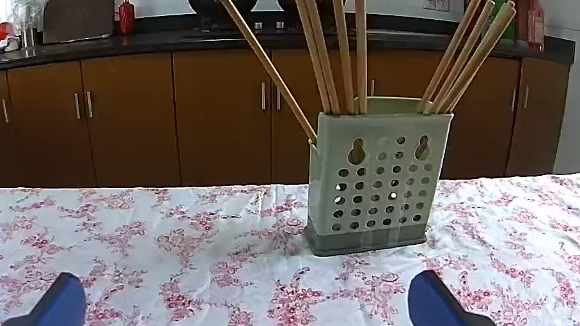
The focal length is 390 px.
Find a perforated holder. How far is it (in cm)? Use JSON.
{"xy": [376, 165], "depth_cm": 35.2}
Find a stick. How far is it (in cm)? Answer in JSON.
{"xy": [344, 64], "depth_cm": 29.9}
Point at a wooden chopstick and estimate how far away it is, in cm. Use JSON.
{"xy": [508, 9], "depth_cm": 27.0}
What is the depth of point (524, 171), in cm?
169.0
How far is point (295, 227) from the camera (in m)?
0.437
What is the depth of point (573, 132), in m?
1.506
